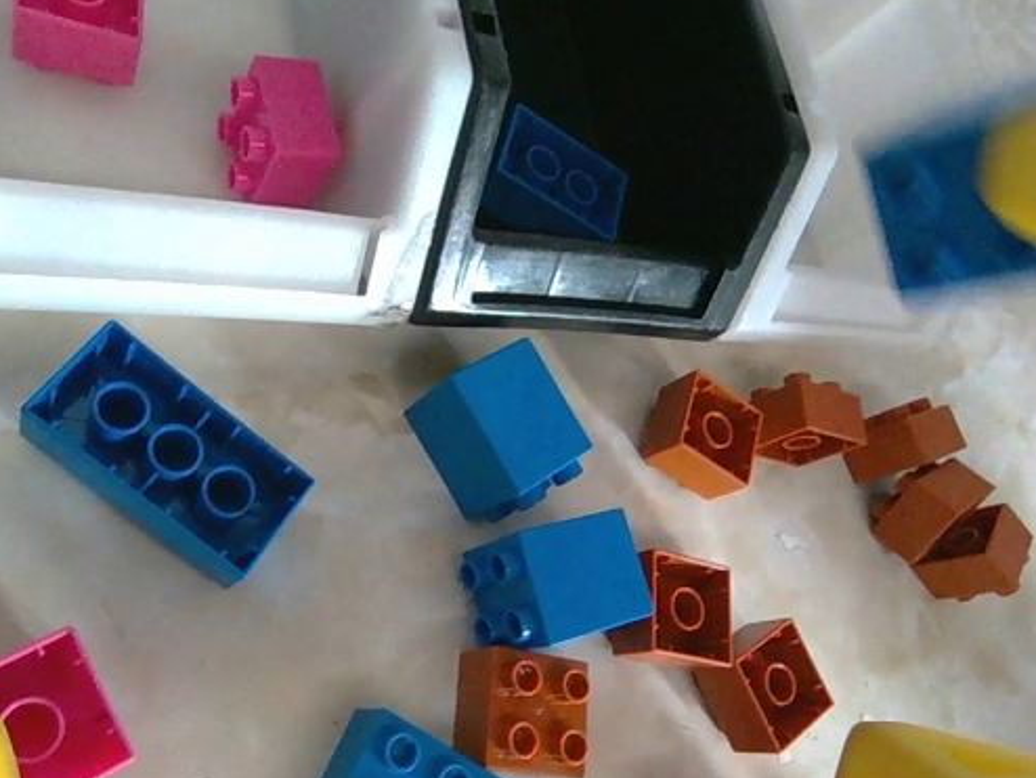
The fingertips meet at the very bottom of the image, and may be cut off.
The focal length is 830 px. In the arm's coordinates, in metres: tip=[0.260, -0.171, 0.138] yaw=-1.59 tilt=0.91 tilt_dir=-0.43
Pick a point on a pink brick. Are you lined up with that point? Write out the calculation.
Pink brick: pixel (279, 128)
Spot straight below the gripper: (182, 762)
Error right in the image ≈ 0.000 m
Error up in the image ≈ 0.161 m
Image right, in the arm's axes = (cos(yaw), sin(yaw)) = (cos(-1.59), sin(-1.59)) = (-0.019, -1.000)
Image up, in the arm's axes = (-sin(yaw), cos(yaw)) = (1.000, -0.019)
Move = error right · image right + error up · image up = 0.000 · (-0.019, -1.000) + 0.161 · (1.000, -0.019) = (0.161, -0.003) m
Target = tip + move = (0.260, -0.171) + (0.161, -0.003) = (0.421, -0.174) m
Distance to move = √(0.161² + (-0.003)²) = 0.161 m
Lined up (within 0.02 m)? 0.161 ≥ 0.02, so no
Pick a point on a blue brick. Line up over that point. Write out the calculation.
Blue brick: pixel (118, 416)
Spot straight below the gripper: (182, 762)
Error right in the image ≈ -0.028 m
Error up in the image ≈ 0.078 m
Image right, in the arm's axes = (cos(yaw), sin(yaw)) = (cos(-1.59), sin(-1.59)) = (-0.019, -1.000)
Image up, in the arm's axes = (-sin(yaw), cos(yaw)) = (1.000, -0.019)
Move = error right · image right + error up · image up = -0.028 · (-0.019, -1.000) + 0.078 · (1.000, -0.019) = (0.079, 0.027) m
Target = tip + move = (0.260, -0.171) + (0.079, 0.027) = (0.339, -0.144) m
Distance to move = √(0.079² + 0.027²) = 0.083 m
Lined up before the move (within 0.02 m)? 0.083 ≥ 0.02, so no
